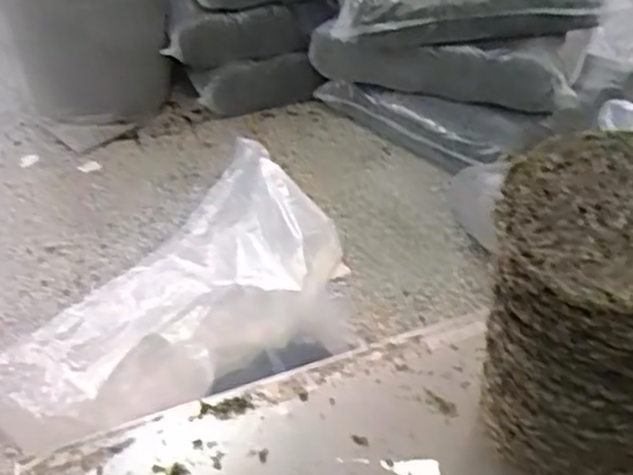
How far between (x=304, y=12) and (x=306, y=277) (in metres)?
1.451

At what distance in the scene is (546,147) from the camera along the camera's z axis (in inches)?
26.00

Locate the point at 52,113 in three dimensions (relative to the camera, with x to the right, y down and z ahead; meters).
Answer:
(-0.880, -0.413, 2.537)

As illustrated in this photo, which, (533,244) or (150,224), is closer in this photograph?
(533,244)

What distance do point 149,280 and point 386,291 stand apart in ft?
2.582

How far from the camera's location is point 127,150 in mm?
2547

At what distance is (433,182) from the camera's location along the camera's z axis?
2302mm

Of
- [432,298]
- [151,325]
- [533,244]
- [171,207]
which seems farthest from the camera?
[171,207]

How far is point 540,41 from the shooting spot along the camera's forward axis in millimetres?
2274

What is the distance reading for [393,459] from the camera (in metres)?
0.774

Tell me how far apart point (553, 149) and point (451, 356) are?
12.59 inches

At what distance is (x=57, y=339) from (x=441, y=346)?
754mm

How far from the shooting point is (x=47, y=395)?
1.278 m

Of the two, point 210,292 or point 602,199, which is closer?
point 602,199

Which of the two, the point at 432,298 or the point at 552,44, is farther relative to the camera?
the point at 552,44

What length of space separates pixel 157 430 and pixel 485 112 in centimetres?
186.4

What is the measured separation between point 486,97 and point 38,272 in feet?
4.738

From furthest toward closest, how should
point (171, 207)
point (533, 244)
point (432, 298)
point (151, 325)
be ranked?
point (171, 207)
point (432, 298)
point (151, 325)
point (533, 244)

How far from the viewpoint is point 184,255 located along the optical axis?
1497 millimetres

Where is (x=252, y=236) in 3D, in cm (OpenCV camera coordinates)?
(-12.6, -0.2, 148.3)

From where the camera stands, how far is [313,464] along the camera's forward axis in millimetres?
774

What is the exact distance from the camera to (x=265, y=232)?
4.851 feet

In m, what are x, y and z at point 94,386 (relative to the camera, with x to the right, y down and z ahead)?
(-0.372, 0.250, 1.270)
